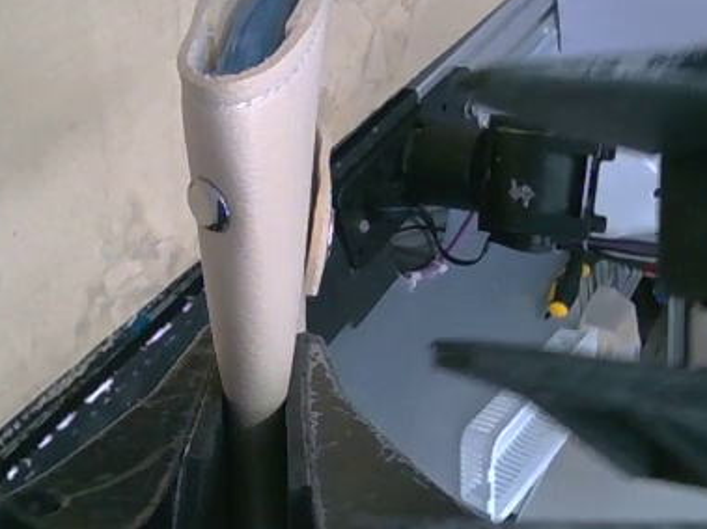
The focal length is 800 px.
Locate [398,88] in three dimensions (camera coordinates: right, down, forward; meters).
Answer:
(0.033, -0.133, 0.600)

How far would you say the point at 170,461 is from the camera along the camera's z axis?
0.274ft

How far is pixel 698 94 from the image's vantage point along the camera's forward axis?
0.162 metres

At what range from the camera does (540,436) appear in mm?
865

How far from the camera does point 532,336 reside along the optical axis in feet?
2.998

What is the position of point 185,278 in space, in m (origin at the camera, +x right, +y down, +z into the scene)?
(-0.096, 0.008, 0.455)

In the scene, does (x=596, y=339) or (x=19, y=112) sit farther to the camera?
(x=596, y=339)

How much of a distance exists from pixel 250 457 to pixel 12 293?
0.966 ft

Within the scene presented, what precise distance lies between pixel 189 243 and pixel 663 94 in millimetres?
328

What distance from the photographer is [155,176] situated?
16.53 inches

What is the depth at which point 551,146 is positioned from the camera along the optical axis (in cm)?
51.1

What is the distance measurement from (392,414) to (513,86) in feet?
1.748

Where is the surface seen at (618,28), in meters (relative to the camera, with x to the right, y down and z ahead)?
(0.256, -0.229, 0.776)

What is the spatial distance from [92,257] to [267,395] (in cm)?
31.5

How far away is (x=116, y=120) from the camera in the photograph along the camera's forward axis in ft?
1.278

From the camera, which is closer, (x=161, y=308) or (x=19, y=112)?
(x=19, y=112)

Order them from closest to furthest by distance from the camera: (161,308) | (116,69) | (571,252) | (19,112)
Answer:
(19,112) → (116,69) → (161,308) → (571,252)

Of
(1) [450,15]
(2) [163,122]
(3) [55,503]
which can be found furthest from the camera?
(1) [450,15]

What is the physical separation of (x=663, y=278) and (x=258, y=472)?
0.467 ft

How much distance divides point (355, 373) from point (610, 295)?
532 mm

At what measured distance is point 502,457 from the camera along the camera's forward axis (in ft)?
2.609

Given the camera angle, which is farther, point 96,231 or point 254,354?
point 96,231

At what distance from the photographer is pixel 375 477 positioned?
0.081 meters
